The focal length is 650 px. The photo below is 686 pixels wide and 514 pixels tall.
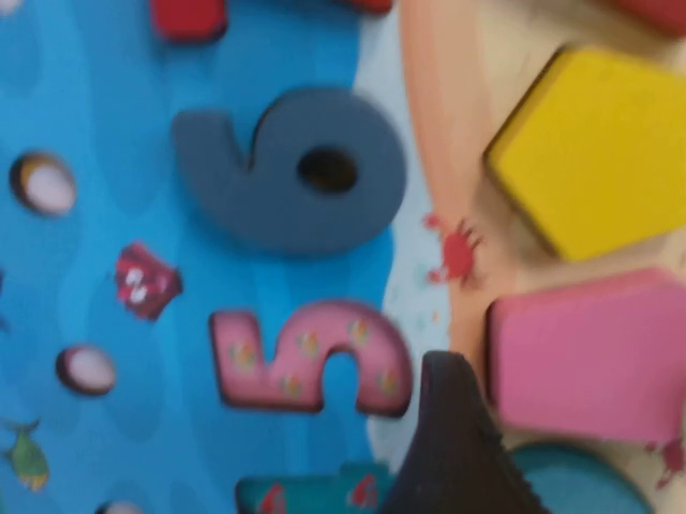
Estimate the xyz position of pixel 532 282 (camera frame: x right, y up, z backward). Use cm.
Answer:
(3.5, -0.3, -12.3)

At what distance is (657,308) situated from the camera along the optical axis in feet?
0.38

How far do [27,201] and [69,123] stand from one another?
18mm

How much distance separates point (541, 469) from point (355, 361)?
0.04m

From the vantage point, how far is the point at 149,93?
11.5 cm

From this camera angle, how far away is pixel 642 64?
0.338ft

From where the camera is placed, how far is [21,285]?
130mm

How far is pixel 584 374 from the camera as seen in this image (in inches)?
4.80

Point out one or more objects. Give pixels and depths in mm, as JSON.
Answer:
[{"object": "yellow pentagon", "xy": [590, 150], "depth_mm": 108}]

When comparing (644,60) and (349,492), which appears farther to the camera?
(349,492)

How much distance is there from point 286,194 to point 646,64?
61 mm

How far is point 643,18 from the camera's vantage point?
105 millimetres

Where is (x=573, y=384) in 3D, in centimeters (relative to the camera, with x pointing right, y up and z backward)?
(4.3, -2.3, -12.3)

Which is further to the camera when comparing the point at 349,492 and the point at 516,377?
the point at 349,492

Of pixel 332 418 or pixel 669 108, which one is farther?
pixel 332 418

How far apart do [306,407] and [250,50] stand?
72mm

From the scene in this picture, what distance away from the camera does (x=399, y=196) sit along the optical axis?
11.2cm

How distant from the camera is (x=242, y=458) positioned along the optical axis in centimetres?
14.1
